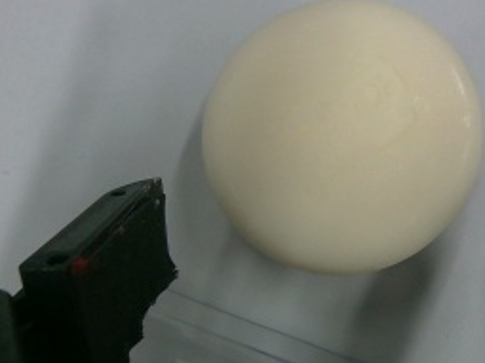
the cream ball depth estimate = 9.0 cm
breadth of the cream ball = 6.2 cm
